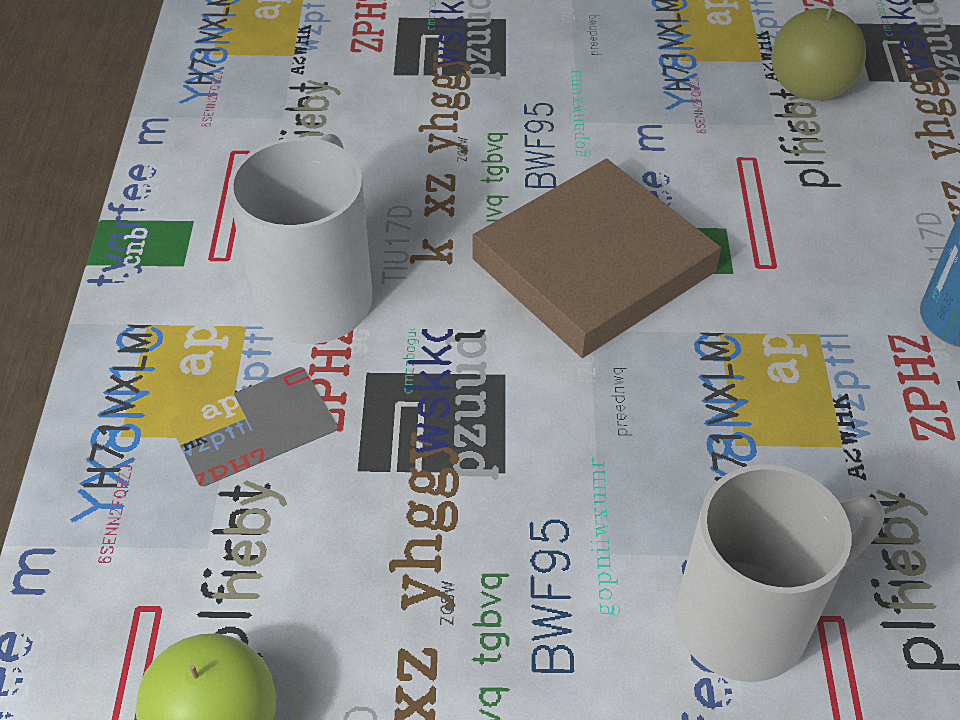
1. Who is nearer to the camera, the spot at pixel (x=48, y=57) or the box located at (x=595, y=256)?
The box located at (x=595, y=256)
2. please estimate depth for the card located at (x=252, y=426)
Use meters.
0.723 m
3. Which lies at a shorter distance from the camera: the spot at pixel (x=772, y=70) or the mug located at (x=307, y=260)?
The mug located at (x=307, y=260)
4. Quick one: depth of the spot at pixel (x=297, y=332)? Use meters.
0.756 m
